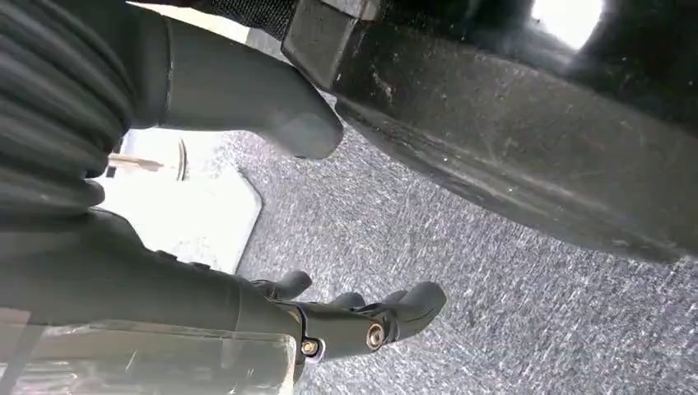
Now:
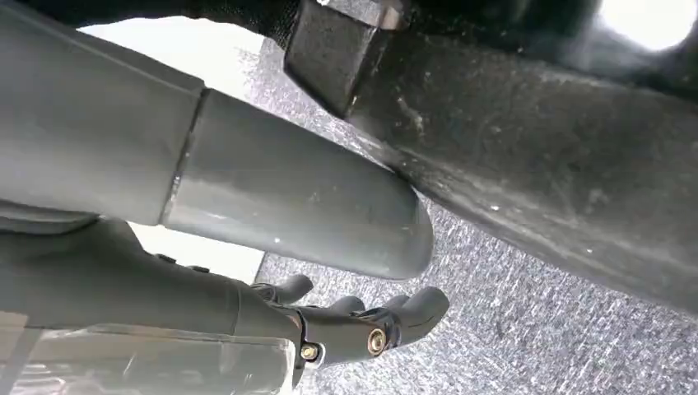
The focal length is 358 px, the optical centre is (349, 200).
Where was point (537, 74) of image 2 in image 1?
[471, 56]
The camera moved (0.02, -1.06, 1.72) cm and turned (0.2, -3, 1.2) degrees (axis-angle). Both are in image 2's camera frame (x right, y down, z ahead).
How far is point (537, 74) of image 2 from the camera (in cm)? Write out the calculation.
In image 1: (471, 56)
Lens distortion: small
Without the rotation = (471, 56) rotated by (-0.2, 3, -1.2) degrees = (489, 52)
Disparity in x = 489 - 537 = -48 px
Pixels from centre = 489 - 349 = 140 px
Depth = (focal length * move right - pixels from centre * move ahead) / disparity = (358 * 0.02 - 140 * 1.72) / (-48) = (7.16 - 240.8) / (-48) = -233.64 / (-48) = 4.9 cm
